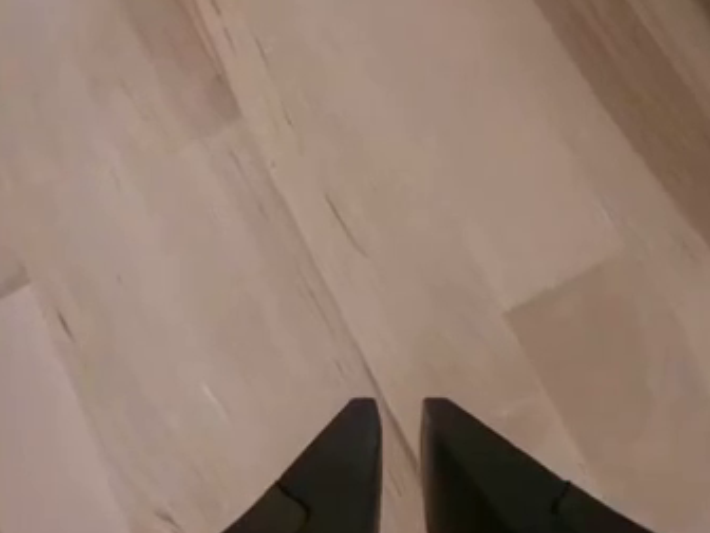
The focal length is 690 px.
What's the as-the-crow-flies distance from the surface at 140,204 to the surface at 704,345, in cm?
19.2 cm
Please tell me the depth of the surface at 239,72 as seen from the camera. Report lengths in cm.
25.0 cm
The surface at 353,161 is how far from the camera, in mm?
238 mm
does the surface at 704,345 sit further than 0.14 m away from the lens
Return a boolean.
true
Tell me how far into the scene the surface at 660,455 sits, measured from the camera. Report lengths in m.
0.207 m
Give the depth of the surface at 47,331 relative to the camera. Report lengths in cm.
23.2 cm
